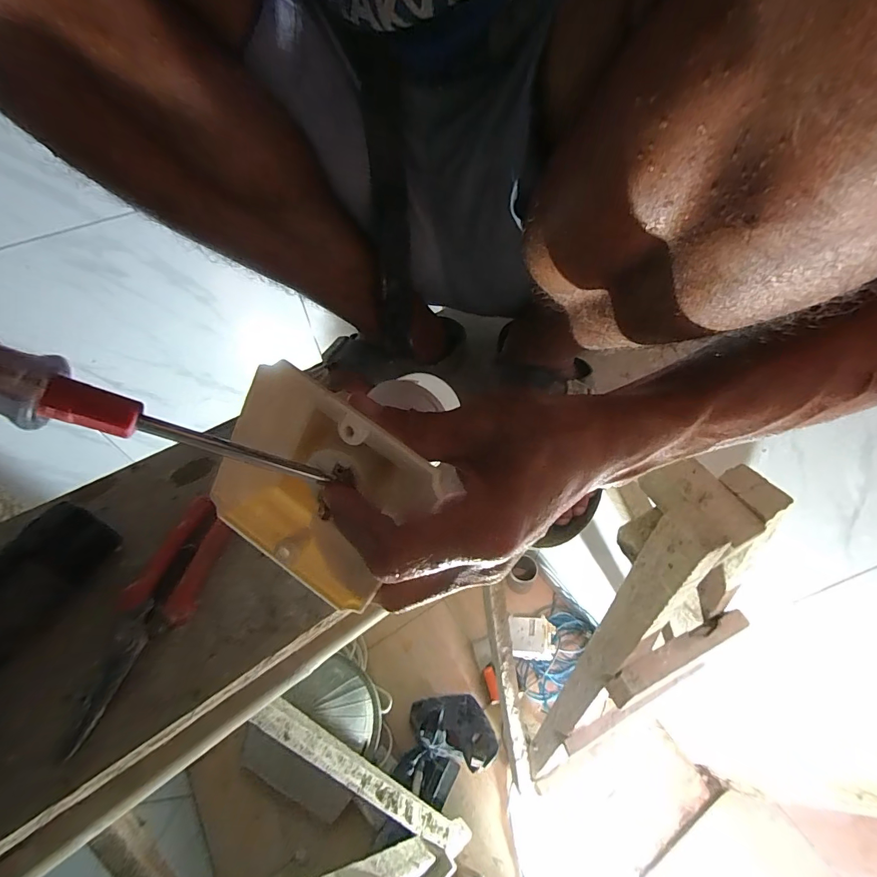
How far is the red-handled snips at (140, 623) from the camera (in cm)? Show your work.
Endpoints: (230, 535), (61, 749)
Actual size ≈ 19.8 cm
Apparent size = √((230 − 61)² + (749 − 535)²) = 273 px
Focal length ≈ 420 px
Depth = focal length × actual size ÷ apparent size = 420 × 19.8 ÷ 273 = 30.5 cm
